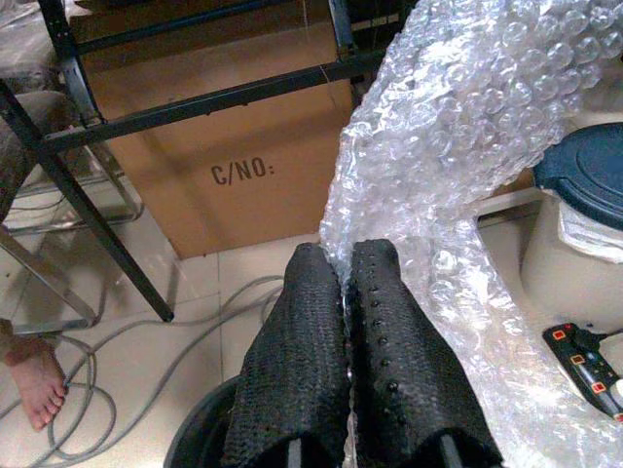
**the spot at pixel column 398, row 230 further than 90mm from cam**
Yes.

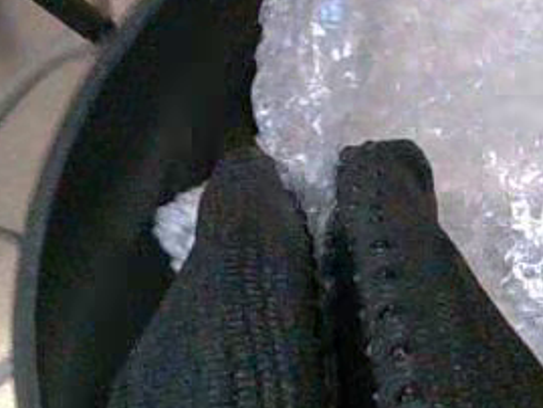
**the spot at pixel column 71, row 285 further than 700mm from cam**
No.

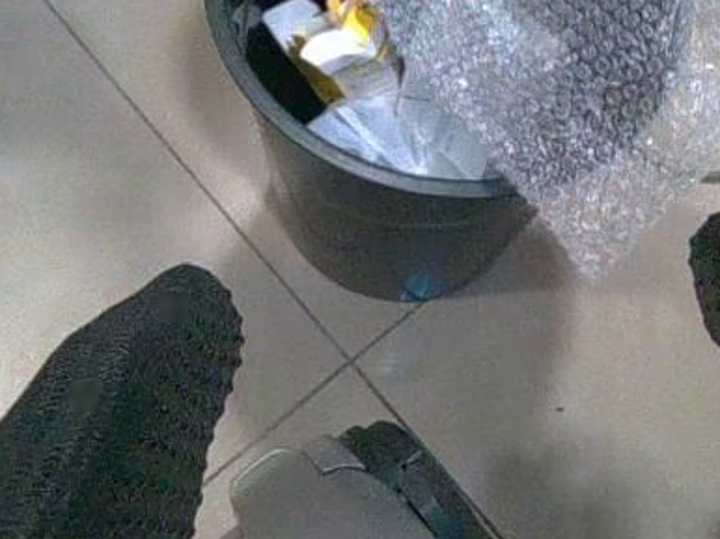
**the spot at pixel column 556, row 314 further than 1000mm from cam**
No.

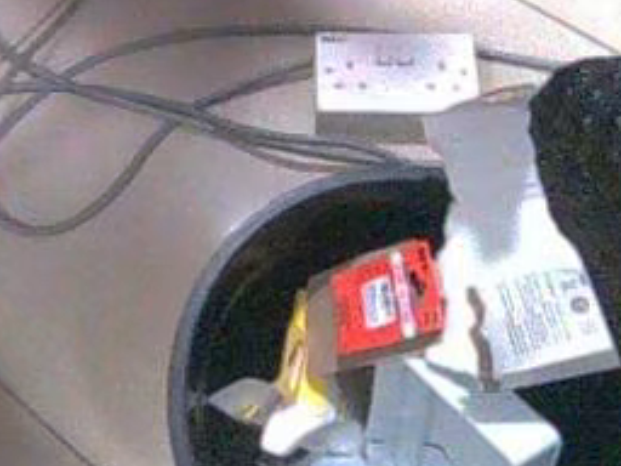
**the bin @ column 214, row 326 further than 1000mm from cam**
No.

